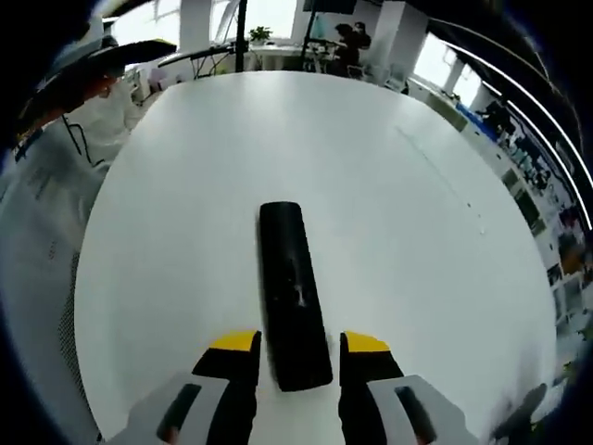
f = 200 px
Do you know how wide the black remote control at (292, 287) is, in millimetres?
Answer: 40 mm
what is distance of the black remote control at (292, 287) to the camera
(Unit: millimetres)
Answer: 134 mm
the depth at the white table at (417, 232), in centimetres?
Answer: 20.1 cm
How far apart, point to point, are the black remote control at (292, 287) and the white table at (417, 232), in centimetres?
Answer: 16.5 cm
